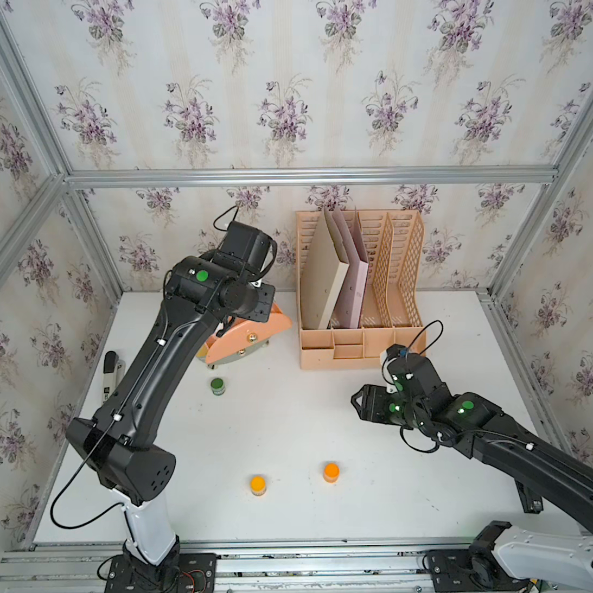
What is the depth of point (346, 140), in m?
0.940
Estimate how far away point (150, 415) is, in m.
0.524
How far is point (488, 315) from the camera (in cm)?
119.4
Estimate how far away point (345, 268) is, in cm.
87.3
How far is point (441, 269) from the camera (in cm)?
122.9
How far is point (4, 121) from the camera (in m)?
0.783
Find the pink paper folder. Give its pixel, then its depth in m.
(348, 313), 1.020 m
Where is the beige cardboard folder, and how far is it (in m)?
(318, 292), 1.050 m
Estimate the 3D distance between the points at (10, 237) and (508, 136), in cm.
110.5
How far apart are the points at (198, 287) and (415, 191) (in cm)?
76.5
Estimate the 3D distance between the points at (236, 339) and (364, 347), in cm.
35.8
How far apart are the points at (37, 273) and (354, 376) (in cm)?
78.3
